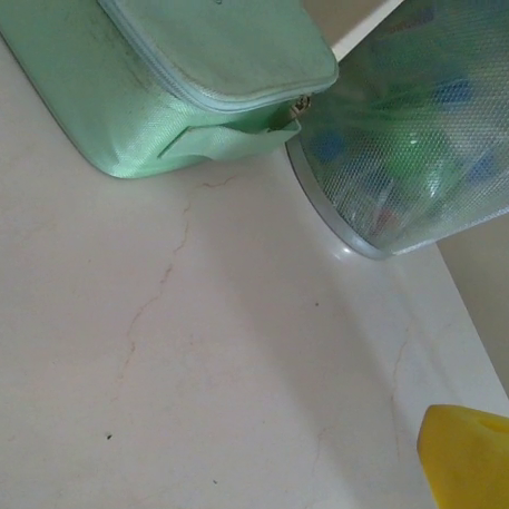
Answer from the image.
| the mint-green zip case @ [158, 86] gripper-relative location (centimetres; use signs: + is right and down and forward) | [-2, -6, 19] |
